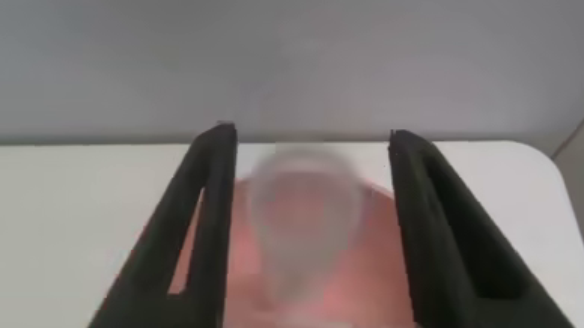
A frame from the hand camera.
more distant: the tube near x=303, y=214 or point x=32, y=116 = point x=32, y=116
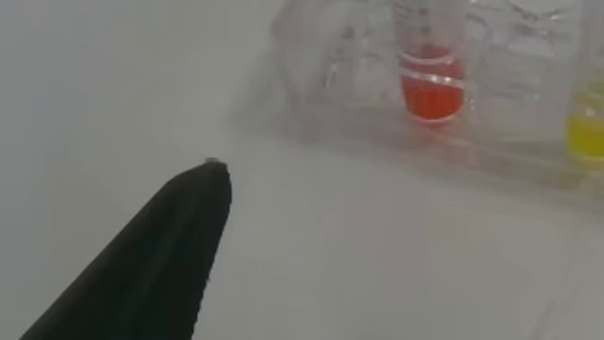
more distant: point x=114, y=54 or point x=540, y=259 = point x=114, y=54
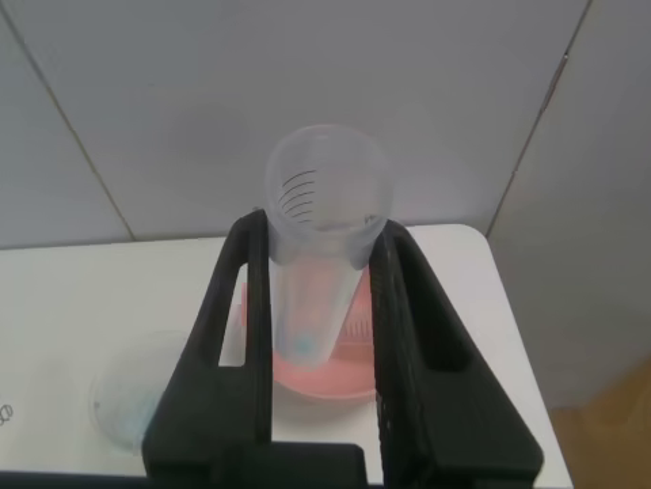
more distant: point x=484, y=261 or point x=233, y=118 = point x=484, y=261
